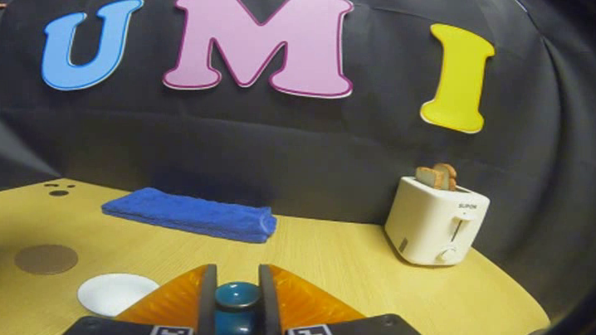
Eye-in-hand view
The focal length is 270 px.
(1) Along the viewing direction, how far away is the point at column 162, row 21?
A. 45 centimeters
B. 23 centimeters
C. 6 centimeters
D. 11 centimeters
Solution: A
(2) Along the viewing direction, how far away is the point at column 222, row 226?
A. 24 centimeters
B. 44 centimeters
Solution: B
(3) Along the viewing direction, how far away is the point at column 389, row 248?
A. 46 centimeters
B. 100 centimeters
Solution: A
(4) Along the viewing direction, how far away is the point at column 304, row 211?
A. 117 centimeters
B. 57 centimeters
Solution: B
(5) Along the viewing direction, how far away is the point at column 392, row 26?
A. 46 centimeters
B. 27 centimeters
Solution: A
